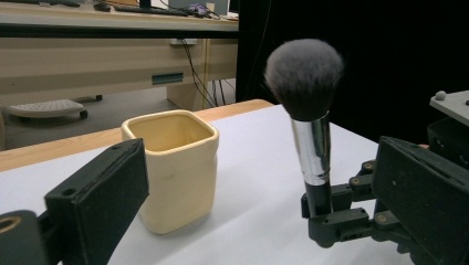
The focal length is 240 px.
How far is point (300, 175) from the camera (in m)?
0.382
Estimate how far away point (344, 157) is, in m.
0.442
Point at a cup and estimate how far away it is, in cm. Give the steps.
Pixel: (179, 137)
Opposite edges: (165, 112), (188, 222)
Span in pixels = sqrt((188 - 165)^2 + (222 - 112)^2) = 112 px
Real span: about 12.8 cm
Depth = focal length * real span / span in pixels = 240 * 12.8 / 112 = 27.4 cm
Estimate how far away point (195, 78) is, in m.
1.673
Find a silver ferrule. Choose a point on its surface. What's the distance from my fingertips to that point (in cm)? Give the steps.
Where the fingertips would meet: at (255, 148), depth: about 11.4 cm
Silver ferrule: at (311, 133), depth: about 13.1 cm
Forward = object depth - fingertip depth = 13.1 - 11.4 = 1.7 cm
Right of the fingertips: about 3.2 cm
Down from the fingertips: about -0.7 cm
Straight-line distance = sqrt(forward^2 + right^2 + down^2) = sqrt(1.7^2 + 3.2^2 + (-0.7)^2) = 3.7 cm
